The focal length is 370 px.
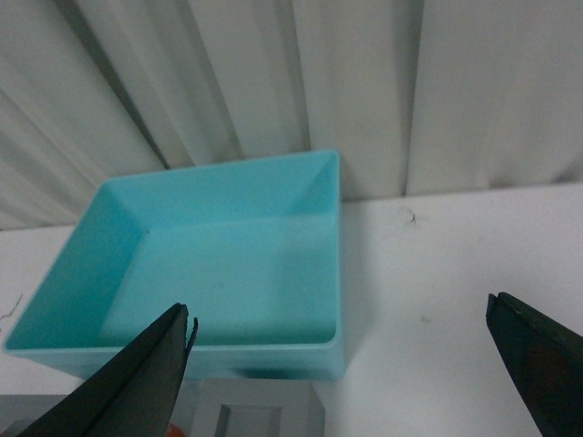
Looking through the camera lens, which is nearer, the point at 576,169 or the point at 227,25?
the point at 227,25

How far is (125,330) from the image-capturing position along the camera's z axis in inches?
17.57

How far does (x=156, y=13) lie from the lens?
1.092 feet

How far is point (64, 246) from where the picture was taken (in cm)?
41.9

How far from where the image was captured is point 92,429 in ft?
0.198

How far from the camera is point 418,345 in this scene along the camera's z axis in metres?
0.366

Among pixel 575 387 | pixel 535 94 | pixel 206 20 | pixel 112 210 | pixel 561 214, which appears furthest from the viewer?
pixel 112 210

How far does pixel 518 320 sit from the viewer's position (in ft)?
0.285

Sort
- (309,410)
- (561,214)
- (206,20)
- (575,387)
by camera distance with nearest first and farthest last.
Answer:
(575,387) < (309,410) < (206,20) < (561,214)

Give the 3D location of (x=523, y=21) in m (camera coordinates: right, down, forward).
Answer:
(0.193, -0.164, 0.308)

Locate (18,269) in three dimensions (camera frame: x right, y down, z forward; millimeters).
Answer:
(-417, 78, 563)

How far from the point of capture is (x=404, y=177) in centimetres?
47.5

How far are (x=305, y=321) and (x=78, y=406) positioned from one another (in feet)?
1.157

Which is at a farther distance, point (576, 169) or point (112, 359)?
point (576, 169)

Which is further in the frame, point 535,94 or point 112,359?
point 535,94

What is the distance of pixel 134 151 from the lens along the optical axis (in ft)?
1.529

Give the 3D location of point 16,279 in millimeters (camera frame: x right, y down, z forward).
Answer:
(-409, 91, 548)

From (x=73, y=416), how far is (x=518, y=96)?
436 millimetres

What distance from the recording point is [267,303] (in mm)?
428

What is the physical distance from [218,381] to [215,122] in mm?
277

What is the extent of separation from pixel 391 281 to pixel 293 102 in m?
0.225

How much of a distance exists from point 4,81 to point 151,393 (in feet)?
1.478

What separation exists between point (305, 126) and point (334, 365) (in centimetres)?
25.5
